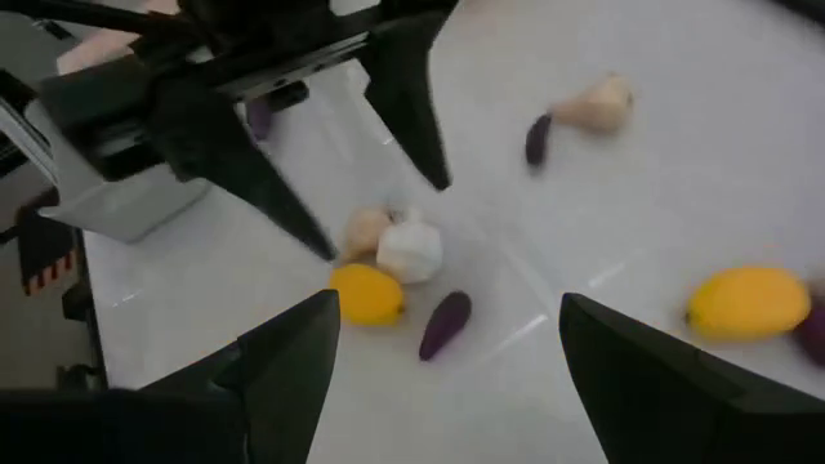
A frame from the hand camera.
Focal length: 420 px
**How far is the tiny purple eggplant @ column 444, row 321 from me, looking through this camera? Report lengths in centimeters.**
32.1 cm

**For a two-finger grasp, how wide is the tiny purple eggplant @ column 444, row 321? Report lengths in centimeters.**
2.4 cm

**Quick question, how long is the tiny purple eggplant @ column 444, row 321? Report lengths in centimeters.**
6.0 cm

